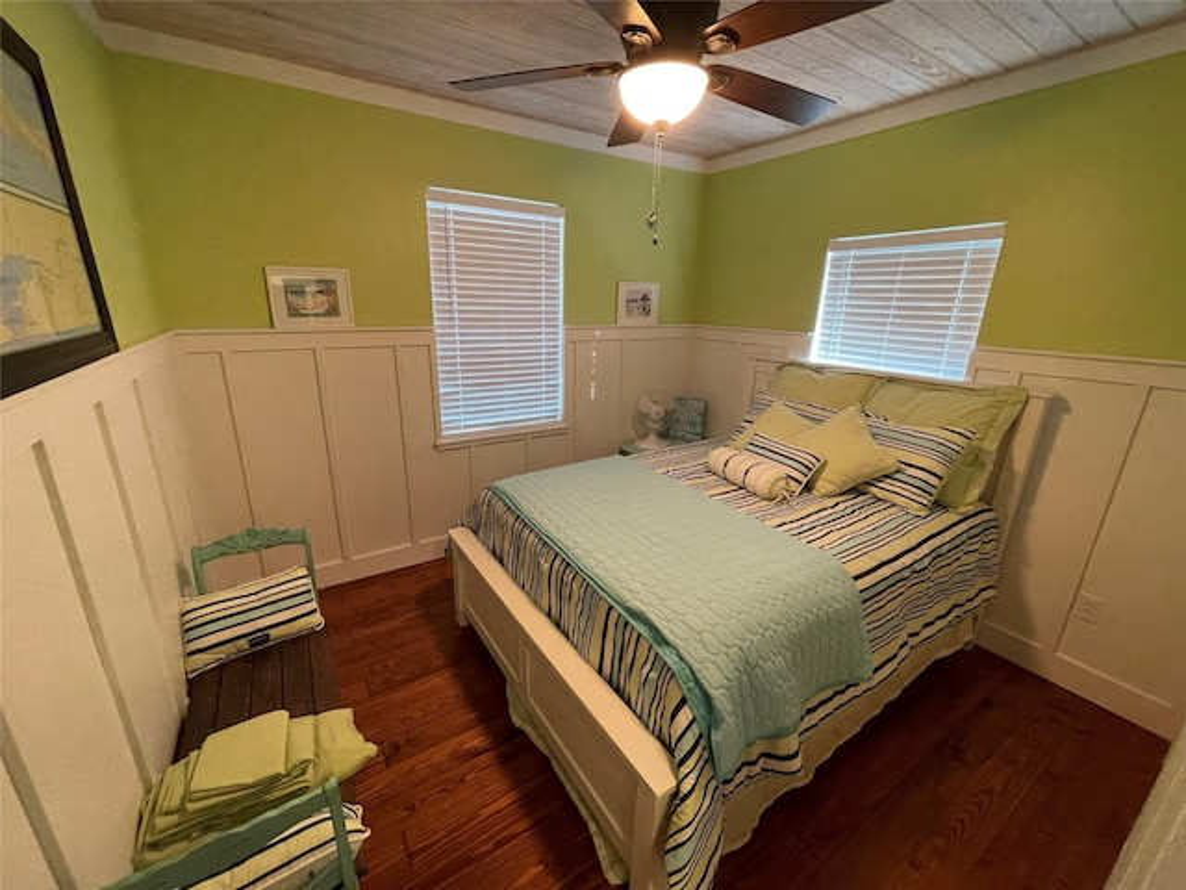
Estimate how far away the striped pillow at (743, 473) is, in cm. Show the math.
Opposite edges: (708, 453), (791, 493)
Actual size ≈ 40.8 cm
Size in the image = sqrt((791 - 708)^2 + (493 - 453)^2) = 92 px
Focal length ≈ 470 px
Depth = focal length * actual size / size in the image = 470 * 40.8 / 92 = 208.4 cm
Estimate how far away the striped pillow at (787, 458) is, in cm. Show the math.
Opposite edges: (753, 434), (808, 484)
Actual size ≈ 32.9 cm
Size in the image = sqrt((808 - 753)^2 + (484 - 434)^2) = 74 px
Depth = focal length * actual size / size in the image = 470 * 32.9 / 74 = 209.0 cm
